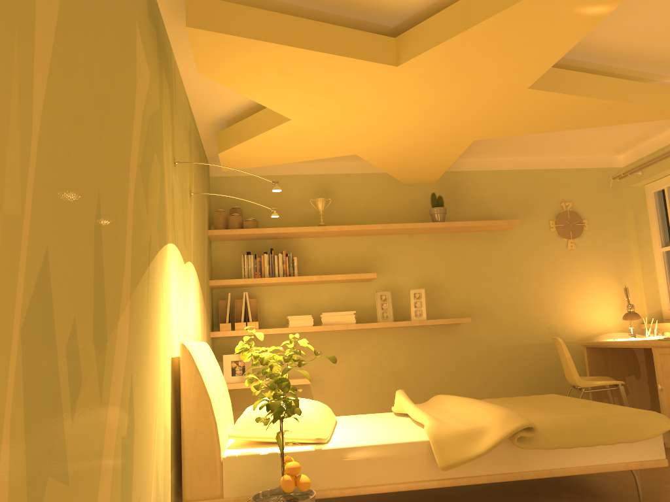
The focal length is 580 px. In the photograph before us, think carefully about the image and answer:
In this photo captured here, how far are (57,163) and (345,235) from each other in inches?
150

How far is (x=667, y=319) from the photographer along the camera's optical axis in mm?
5103

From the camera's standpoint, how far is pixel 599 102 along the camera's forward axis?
11.2 feet

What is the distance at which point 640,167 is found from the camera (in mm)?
4921

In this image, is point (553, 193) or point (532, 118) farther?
point (553, 193)

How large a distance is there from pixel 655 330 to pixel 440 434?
10.2ft

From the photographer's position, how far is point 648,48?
10.9 ft

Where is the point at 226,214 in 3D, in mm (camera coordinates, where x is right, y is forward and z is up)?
(-879, 4711, 295)

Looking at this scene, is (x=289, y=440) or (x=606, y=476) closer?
(x=289, y=440)

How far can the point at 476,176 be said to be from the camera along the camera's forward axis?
5.24m

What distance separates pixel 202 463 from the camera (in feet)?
8.35

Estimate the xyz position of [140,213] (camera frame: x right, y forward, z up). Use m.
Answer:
(-0.69, 2.05, 0.13)

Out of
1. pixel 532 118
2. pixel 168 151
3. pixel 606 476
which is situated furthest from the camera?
pixel 532 118

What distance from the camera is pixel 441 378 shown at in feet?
16.1

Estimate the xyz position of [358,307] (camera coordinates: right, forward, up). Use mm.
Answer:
(197, 4930, -481)

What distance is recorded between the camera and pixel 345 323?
4.64 meters

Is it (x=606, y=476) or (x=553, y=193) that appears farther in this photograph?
(x=553, y=193)

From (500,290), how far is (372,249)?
119cm

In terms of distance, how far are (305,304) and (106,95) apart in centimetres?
338

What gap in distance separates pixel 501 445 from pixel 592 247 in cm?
315

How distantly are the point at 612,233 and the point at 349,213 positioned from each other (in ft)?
8.01

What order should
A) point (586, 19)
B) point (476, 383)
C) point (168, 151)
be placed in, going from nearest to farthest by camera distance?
point (586, 19)
point (168, 151)
point (476, 383)

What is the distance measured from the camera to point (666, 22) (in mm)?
3031
